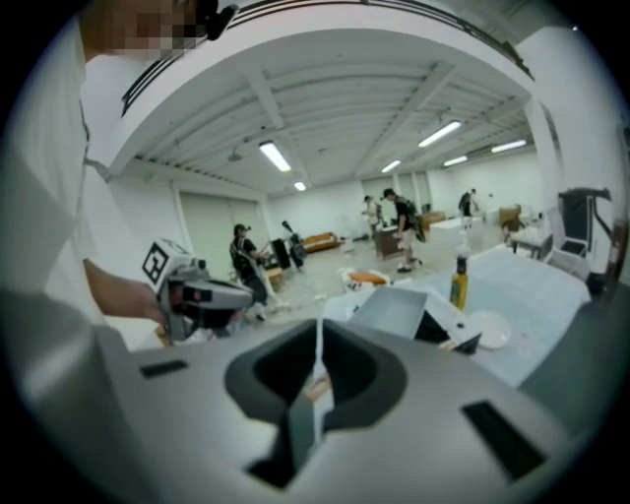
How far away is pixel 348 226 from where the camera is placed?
5823 mm

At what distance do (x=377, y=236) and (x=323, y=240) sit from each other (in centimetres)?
276.4

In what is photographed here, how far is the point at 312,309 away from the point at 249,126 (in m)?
2.950

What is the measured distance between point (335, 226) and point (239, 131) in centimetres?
463.8

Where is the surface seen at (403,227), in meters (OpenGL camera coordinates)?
(1.489, 0.362, -2.415)

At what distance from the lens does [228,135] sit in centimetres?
160.5

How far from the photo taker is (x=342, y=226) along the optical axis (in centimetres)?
582.8

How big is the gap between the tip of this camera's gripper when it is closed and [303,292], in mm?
3072

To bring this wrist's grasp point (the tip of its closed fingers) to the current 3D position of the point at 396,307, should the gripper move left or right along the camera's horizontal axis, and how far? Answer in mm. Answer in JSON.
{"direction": "right", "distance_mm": 230}

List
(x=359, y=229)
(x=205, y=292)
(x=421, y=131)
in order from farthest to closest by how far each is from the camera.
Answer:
(x=359, y=229)
(x=421, y=131)
(x=205, y=292)

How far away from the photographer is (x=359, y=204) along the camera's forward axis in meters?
5.626

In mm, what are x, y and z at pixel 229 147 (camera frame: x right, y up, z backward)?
(-1437, 1629, -1901)

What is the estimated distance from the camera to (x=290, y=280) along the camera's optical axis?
12.746ft

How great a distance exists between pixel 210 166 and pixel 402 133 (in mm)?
4099

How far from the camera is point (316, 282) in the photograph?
11.098 ft

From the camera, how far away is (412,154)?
401.6 cm

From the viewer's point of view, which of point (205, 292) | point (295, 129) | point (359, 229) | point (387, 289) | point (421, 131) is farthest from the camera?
point (359, 229)

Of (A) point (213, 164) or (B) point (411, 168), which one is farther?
(B) point (411, 168)

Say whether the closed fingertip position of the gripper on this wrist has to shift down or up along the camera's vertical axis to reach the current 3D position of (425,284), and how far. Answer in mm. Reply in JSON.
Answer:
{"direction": "down", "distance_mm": 117}

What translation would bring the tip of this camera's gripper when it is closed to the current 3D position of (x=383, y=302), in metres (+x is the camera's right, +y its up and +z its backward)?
(0.205, -0.115, -0.314)

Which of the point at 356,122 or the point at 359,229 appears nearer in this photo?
the point at 356,122

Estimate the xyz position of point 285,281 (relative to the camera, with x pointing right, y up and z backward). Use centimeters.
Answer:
(-89.8, -88.9, -390.7)

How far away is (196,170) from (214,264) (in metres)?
1.896

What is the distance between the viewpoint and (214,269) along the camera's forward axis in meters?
2.686

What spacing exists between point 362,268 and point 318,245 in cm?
284.4

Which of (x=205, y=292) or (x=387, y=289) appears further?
(x=387, y=289)

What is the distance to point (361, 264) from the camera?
12.016ft
